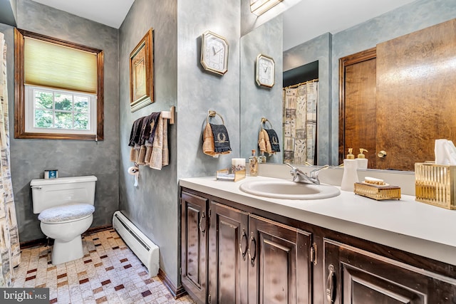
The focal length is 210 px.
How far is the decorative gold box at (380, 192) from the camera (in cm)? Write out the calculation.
Opposite edges: (354, 189), (400, 194)
True size ≈ 19.8 cm
Apparent size = sqrt((400 - 354)^2 + (194 - 189)^2) = 46 px
Distance from the camera = focal length * true size / apparent size = 210 * 19.8 / 46 = 90.4 cm
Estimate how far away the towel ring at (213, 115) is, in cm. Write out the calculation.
Opposite edges: (206, 117), (224, 121)
True size ≈ 14.3 cm
Apparent size = sqrt((224 - 206)^2 + (121 - 117)^2) = 18 px
Distance from the camera = focal length * true size / apparent size = 210 * 14.3 / 18 = 166.8 cm
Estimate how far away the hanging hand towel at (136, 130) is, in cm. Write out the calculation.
Opposite edges: (139, 117), (132, 147)
True size ≈ 26.3 cm
Apparent size = sqrt((139 - 132)^2 + (147 - 117)^2) = 31 px
Distance from the camera = focal length * true size / apparent size = 210 * 26.3 / 31 = 178.2 cm
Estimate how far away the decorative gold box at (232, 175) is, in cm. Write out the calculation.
Opposite edges: (215, 174), (245, 175)
True size ≈ 21.3 cm
Apparent size = sqrt((245 - 215)^2 + (175 - 174)^2) = 30 px
Distance from the camera = focal length * true size / apparent size = 210 * 21.3 / 30 = 149.1 cm
